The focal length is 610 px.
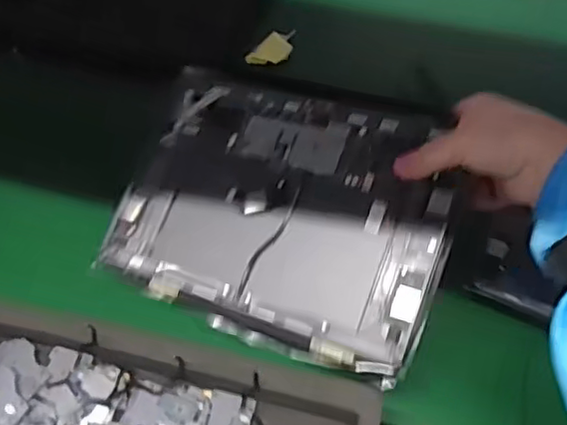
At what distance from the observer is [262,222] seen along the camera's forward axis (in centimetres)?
45.3

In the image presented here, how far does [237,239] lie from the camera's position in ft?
1.49

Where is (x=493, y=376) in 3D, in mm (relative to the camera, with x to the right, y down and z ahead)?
(154, 121, 445)

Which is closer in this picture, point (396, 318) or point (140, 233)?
point (396, 318)

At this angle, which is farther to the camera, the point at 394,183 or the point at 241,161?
the point at 241,161

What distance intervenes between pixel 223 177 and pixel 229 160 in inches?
0.55

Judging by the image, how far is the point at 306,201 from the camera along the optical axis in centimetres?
44.7

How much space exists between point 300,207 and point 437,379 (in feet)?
0.53

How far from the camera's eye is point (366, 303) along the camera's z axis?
0.41 meters

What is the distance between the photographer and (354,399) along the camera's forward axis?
1.279 ft

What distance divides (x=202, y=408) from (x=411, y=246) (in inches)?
6.91

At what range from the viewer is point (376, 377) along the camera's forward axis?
0.39 meters

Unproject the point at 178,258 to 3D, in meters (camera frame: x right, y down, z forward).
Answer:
(-0.080, 0.035, 0.471)

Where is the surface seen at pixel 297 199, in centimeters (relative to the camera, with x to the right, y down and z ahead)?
(1.1, -1.0, 44.9)

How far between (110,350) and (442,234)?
0.753 feet

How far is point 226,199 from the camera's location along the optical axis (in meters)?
0.47

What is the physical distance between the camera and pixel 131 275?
48.0 cm

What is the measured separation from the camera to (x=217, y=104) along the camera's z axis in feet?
1.64

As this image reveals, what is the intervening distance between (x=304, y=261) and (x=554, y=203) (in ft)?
0.56

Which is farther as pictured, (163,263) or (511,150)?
(163,263)

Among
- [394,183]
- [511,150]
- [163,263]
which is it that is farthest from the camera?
[163,263]

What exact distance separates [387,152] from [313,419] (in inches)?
7.45

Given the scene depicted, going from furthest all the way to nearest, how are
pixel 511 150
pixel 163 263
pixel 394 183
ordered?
1. pixel 163 263
2. pixel 394 183
3. pixel 511 150
